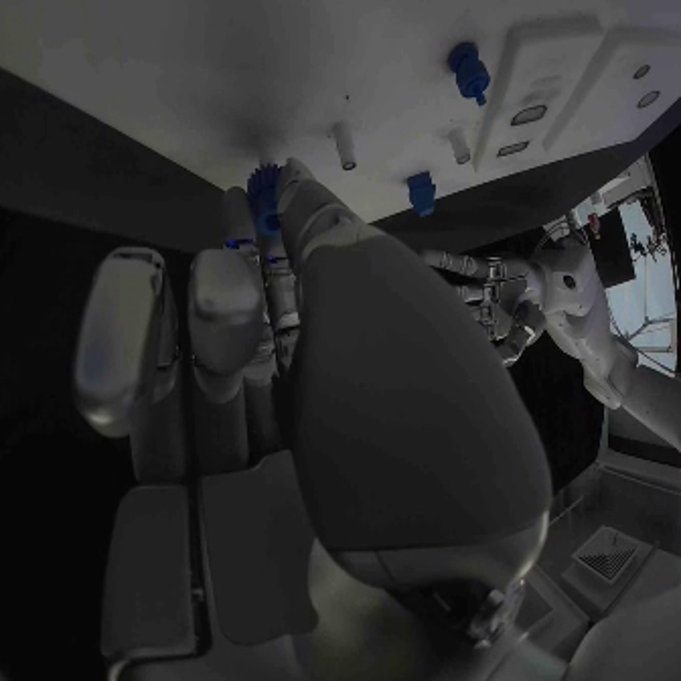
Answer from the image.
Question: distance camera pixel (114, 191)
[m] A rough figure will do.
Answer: 0.11 meters

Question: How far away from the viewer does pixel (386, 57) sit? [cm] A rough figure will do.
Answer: 8 centimeters

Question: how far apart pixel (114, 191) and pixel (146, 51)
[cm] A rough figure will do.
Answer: 9 centimeters

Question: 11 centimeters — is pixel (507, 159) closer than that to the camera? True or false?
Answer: false

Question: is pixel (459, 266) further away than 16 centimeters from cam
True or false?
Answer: true

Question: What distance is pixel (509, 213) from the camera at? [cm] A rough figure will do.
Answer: 37 centimeters

